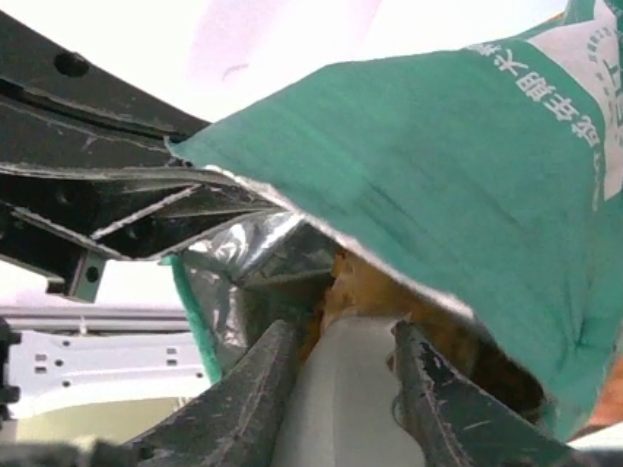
Input: So how far away from us is the spot at (133,445) in this picture (cm)? Round it.
Output: Maybe 8 cm.
Input: How much distance separates the camera from the spot at (562,215) (cm)? Round it.
Output: Looks like 14 cm.
Input: How much distance separates the camera from the spot at (439,257) (cm)? Round it.
Output: Depth: 13 cm.
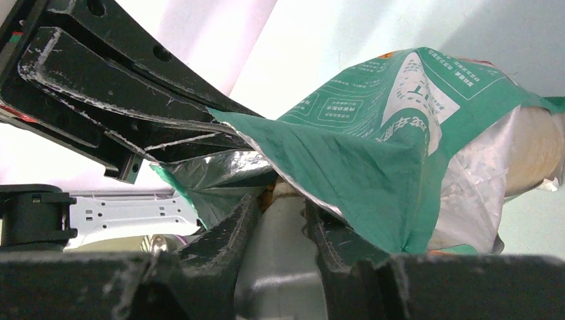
Input: So how far away from us is the spot at (15,11) in this picture (cm)? Round it.
Output: Maybe 12 cm.
Input: How much distance separates the camera from the spot at (31,70) (cm)? Round it.
Output: Looks like 11 cm.
Input: How much distance separates the camera from the spot at (234,87) (cm)? Round it.
Output: Depth: 80 cm.
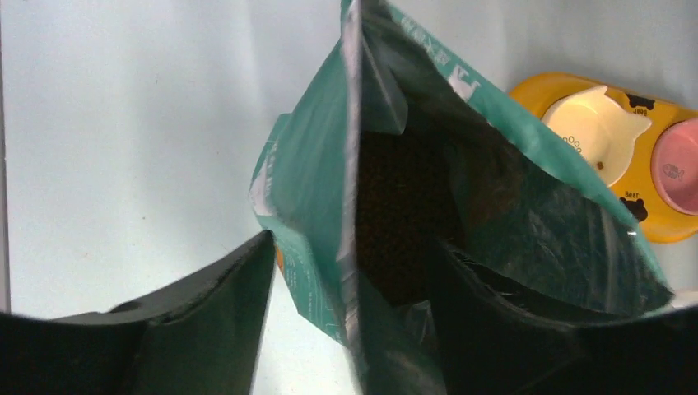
Input: So how far away from us is the spot at (176,221) in this picture (cm)? Round it.
Output: Maybe 42 cm.
Input: How much distance separates the camera from the spot at (556,79) (cm)? Round it.
Output: Looks like 47 cm.
Input: How much distance separates the camera from the spot at (171,146) (cm)? Round it.
Output: Depth: 42 cm.
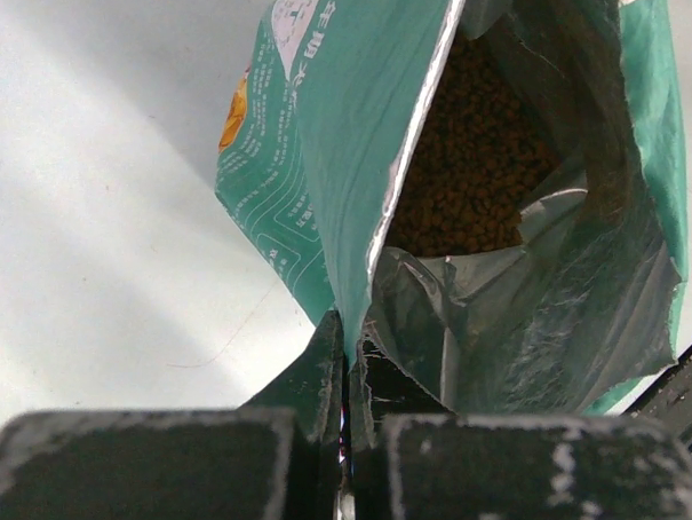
Input: So how far away from us is the spot at (200,203) in this picture (cm)? Round it.
Output: Maybe 45 cm.
Input: How much distance separates the camera from the spot at (189,24) (cm)? Round it.
Output: Looks like 44 cm.
Input: How much distance separates the camera from the spot at (10,77) (cm)? Round it.
Output: Depth: 45 cm.
